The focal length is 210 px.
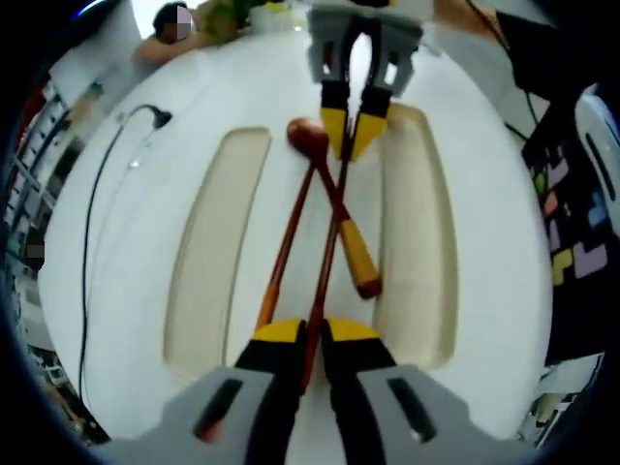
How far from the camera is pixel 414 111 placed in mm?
177

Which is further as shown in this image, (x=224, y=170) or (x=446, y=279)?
(x=224, y=170)

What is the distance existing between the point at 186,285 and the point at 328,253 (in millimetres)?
112

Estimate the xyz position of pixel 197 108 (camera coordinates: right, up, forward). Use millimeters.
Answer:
(-182, 187, 230)

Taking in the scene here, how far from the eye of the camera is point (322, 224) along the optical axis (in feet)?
0.486

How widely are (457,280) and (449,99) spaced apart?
0.306 metres

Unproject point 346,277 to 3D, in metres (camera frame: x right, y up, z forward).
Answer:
(0.020, -0.031, 0.133)

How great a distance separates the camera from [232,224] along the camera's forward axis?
0.491ft

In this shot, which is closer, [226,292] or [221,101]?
[226,292]

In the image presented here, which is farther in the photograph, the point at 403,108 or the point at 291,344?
the point at 403,108

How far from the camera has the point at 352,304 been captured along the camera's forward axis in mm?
125

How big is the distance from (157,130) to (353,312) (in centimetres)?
36.2

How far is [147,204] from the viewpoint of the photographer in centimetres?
16.3

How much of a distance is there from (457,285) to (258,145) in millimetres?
215

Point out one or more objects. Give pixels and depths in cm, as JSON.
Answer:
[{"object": "white cutlery case", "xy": [417, 232], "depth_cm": 14.2}, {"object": "wooden spoon", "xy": [339, 208], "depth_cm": 14.8}]

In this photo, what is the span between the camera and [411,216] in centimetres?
14.8

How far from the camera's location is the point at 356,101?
213mm

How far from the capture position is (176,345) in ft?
0.364
